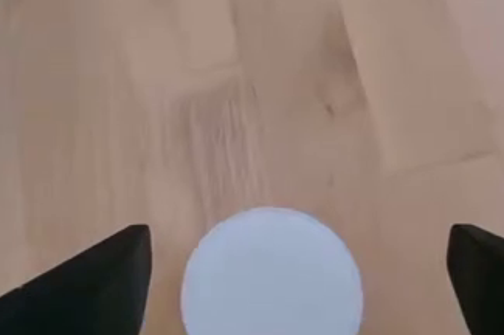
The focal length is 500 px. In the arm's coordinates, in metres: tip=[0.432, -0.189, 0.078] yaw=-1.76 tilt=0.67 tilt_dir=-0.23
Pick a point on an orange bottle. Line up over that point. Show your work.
Orange bottle: pixel (272, 298)
Going straight down, the gripper lands at: (291, 251)
Error right in the image ≈ -0.005 m
Error up in the image ≈ -0.011 m
Image right, in the arm's axes = (cos(yaw), sin(yaw)) = (cos(-1.76), sin(-1.76)) = (-0.188, -0.982)
Image up, in the arm's axes = (-sin(yaw), cos(yaw)) = (0.982, -0.188)
Move = error right × image right + error up × image up = -0.005 × (-0.188, -0.982) + (-0.011) × (0.982, -0.188) = (-0.010, 0.007) m
New position = tip + move = (0.432, -0.189) + (-0.010, 0.007) = (0.422, -0.182) m
Length of the move = √((-0.010)² + 0.007²) = 0.012 m
Lined up already (within 0.02 m)? 0.012 < 0.02, so yes
